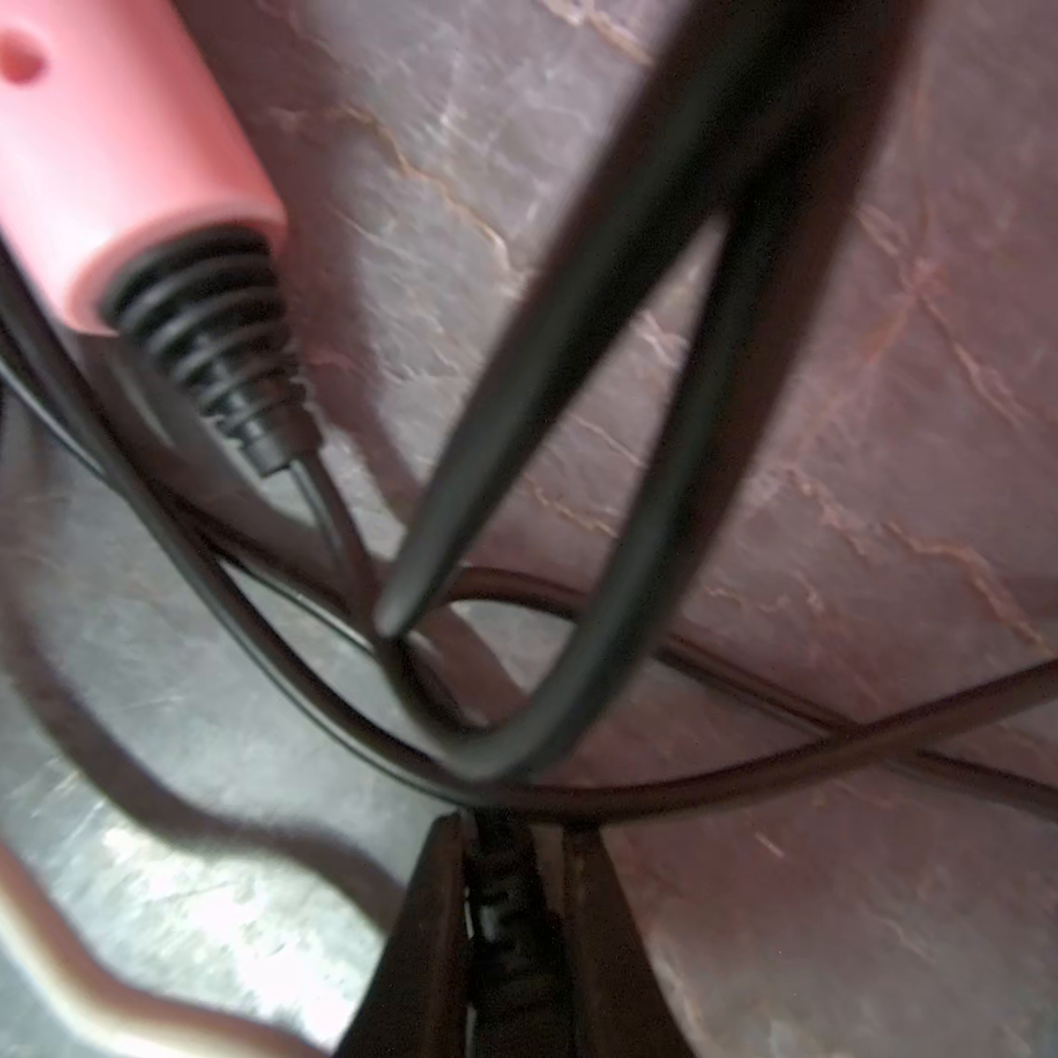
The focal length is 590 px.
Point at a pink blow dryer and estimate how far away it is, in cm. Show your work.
Position in the image: (66, 93)
Endpoints: (21, 265), (240, 129)
Apparent size = sqrt((240 - 21)**2 + (265 - 129)**2) = 258 px
Real size ~ 3.1 cm
Depth = focal length * real size / apparent size = 590 * 3.1 / 258 = 7.1 cm
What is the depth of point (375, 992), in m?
0.063
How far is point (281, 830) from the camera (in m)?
0.101
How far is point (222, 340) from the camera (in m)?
0.078
